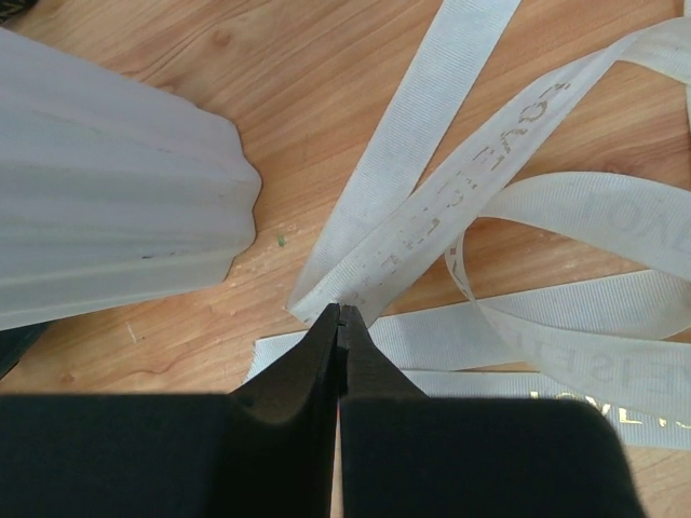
**Question:** Estimate how far from the lens the spot at 333,334 is.
**Answer:** 11.5 cm

**Question:** The spot at 539,43 and the spot at 333,334: distance?
**Answer:** 11.8 cm

**Question:** Looking at this photo, what's the depth of the spot at 446,313?
**Answer:** 16.6 cm

**Question:** farther from camera: the spot at 477,172 or the spot at 375,19?
**Answer:** the spot at 375,19

